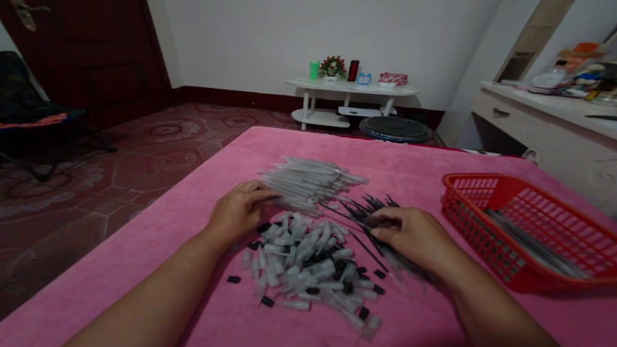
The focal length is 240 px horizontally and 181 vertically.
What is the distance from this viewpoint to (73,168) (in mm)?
1410

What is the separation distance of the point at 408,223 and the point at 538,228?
0.273m

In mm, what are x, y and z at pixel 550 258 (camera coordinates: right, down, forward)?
(331, 150, 368)

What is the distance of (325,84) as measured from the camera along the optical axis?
1777 mm

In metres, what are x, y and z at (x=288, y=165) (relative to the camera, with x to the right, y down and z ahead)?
(-0.042, -0.024, 0.508)

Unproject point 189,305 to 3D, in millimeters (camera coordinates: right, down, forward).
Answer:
(-129, 184, 291)

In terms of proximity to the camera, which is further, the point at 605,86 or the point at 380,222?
the point at 605,86

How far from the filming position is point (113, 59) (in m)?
1.664

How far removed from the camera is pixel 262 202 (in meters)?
0.399

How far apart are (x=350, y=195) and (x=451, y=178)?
18.0 centimetres

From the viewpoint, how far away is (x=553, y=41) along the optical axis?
1.001m

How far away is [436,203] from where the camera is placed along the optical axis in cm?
48.1

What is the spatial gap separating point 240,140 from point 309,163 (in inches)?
9.76

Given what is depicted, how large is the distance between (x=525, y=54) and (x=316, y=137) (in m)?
1.293

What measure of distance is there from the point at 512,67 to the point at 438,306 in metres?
1.539

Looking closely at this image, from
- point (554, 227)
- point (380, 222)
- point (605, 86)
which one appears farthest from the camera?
point (605, 86)

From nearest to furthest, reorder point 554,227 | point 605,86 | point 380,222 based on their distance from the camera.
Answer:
1. point 380,222
2. point 554,227
3. point 605,86

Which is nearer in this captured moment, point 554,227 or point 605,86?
point 554,227

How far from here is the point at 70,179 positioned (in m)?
1.329

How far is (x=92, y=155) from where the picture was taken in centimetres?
159.0

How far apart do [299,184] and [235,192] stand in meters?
0.136

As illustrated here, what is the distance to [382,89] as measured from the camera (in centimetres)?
175.1
